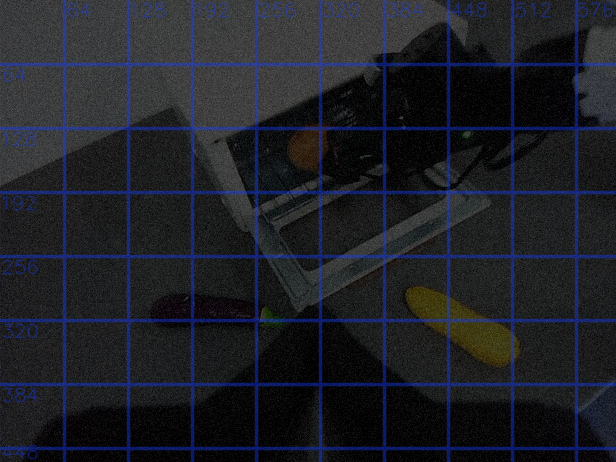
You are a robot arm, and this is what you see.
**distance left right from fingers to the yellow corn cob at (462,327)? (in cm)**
Looks like 16.2 cm to the right.

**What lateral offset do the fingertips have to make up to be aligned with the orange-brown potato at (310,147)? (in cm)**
0.7 cm to the left, roughly.

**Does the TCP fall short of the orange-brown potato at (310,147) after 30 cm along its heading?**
yes

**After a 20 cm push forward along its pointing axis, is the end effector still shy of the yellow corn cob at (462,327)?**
yes

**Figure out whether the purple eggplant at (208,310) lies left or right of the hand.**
My answer: left.

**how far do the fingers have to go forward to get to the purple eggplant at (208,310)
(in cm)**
36.7 cm ahead.

